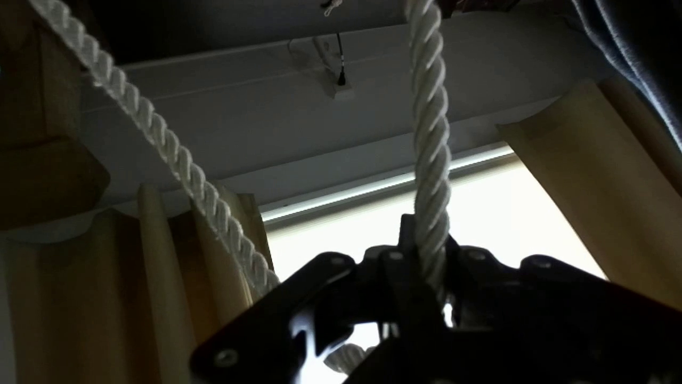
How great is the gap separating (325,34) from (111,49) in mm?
508

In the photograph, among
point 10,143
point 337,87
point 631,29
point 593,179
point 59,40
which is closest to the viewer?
point 631,29

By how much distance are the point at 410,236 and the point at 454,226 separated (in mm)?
1119

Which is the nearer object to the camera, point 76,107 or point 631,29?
point 631,29

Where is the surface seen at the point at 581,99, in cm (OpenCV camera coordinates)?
(72.0, -28.5, 118.6)

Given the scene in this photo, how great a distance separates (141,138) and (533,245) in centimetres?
127.9

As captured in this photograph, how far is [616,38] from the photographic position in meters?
0.341

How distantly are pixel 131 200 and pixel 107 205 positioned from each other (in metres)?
0.064

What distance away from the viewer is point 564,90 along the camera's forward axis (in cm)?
152.3

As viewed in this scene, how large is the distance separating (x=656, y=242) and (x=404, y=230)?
42.75 inches

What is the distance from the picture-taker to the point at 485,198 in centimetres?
126.7

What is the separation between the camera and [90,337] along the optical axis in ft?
2.769

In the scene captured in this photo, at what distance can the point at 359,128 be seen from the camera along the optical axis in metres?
1.347

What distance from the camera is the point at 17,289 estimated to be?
87.7 centimetres

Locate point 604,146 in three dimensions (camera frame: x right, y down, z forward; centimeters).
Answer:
(72.8, -13.0, 109.4)

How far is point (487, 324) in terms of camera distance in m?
0.099

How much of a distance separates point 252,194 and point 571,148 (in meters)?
0.962

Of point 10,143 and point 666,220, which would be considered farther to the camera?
point 666,220

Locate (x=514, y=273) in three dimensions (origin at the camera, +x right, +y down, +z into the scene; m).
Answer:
(0.050, 0.023, 0.115)

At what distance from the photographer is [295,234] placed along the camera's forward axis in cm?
113.4

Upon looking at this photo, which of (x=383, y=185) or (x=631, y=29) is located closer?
(x=631, y=29)

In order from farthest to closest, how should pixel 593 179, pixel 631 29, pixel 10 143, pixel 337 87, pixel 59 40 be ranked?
pixel 337 87 → pixel 593 179 → pixel 59 40 → pixel 10 143 → pixel 631 29

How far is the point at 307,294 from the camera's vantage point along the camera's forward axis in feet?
0.341
